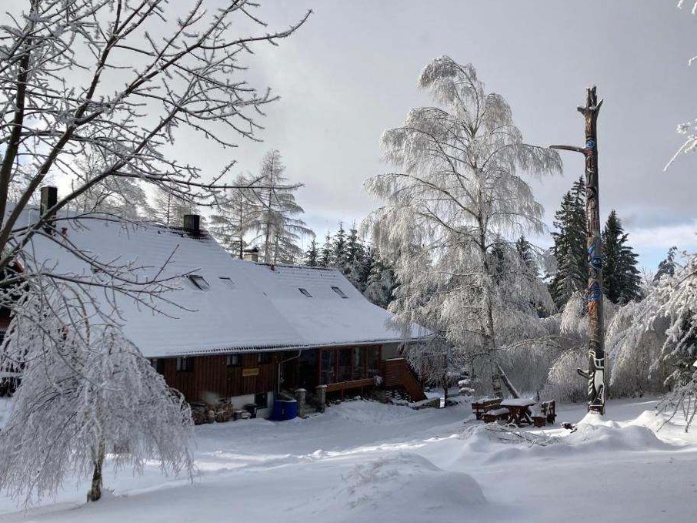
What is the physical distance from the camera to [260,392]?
68.3 ft

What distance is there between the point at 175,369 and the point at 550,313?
1263 cm

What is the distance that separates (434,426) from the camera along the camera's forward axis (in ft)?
63.8

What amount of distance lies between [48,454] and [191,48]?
21.9 ft

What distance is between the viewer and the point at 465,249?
1731 centimetres

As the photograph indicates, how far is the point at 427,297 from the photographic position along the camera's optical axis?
59.3 ft

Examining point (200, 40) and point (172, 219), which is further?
point (172, 219)

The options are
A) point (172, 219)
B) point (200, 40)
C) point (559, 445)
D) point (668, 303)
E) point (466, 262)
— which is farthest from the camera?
point (172, 219)

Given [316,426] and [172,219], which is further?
[172,219]

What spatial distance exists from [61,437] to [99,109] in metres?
6.15

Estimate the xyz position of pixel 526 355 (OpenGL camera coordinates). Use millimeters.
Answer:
(5366, -2820, -17299)

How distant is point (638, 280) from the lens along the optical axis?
3953 centimetres

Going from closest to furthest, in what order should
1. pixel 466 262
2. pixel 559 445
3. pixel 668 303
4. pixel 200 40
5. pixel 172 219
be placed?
pixel 200 40 → pixel 668 303 → pixel 559 445 → pixel 466 262 → pixel 172 219

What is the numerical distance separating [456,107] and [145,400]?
12749 millimetres

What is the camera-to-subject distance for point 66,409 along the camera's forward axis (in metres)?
8.68

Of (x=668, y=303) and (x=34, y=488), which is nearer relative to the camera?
(x=668, y=303)

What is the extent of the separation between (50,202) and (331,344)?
10.5 meters

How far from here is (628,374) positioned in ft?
64.0

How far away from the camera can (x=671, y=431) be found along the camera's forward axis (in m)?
9.79

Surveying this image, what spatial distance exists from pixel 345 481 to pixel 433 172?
41.6 feet

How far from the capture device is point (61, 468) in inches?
339

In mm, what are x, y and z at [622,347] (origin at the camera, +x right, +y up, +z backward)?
(3186, -999, -6620)

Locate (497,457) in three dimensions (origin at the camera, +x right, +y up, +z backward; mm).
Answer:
(2180, -2852, -8410)
